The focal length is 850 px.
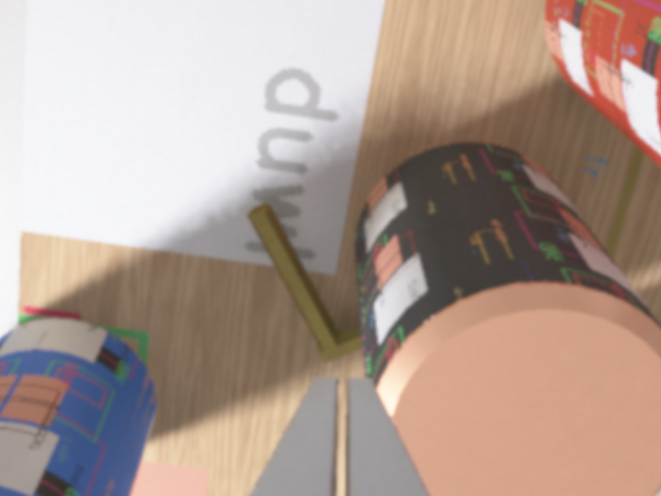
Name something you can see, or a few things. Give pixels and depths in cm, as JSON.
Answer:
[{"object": "hex key", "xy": [303, 287], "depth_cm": 29.5}]

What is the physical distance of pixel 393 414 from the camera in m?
0.194

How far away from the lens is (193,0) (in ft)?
0.860

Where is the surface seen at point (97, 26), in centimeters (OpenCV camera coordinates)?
(-7.4, -7.0, 26.5)

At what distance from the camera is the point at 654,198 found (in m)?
0.291

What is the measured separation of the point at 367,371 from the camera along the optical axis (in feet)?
0.703

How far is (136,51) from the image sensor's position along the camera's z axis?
26.9 cm

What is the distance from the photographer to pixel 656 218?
29.4 cm

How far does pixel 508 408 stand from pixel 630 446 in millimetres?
30

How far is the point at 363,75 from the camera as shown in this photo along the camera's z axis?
27.3 cm

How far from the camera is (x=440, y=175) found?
25.4 centimetres

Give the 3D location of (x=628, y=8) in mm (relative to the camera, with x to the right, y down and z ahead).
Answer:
(67, -54, 192)
